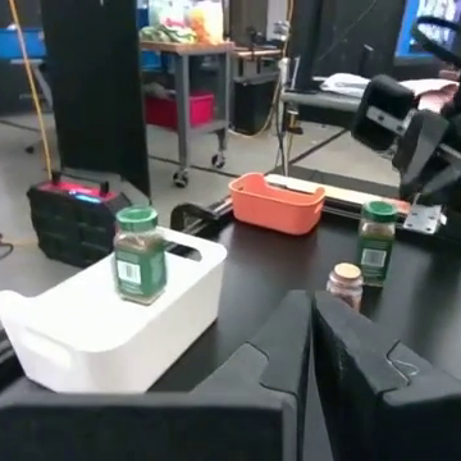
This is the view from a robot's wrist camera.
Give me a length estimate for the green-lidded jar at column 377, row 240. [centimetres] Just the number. 11.4
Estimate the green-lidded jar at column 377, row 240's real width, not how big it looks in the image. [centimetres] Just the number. 4.2
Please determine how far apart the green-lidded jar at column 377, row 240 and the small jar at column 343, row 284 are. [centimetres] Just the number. 9.3
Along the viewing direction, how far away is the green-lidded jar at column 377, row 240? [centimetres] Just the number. 52.6
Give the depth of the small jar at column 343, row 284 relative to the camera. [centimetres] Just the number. 46.7
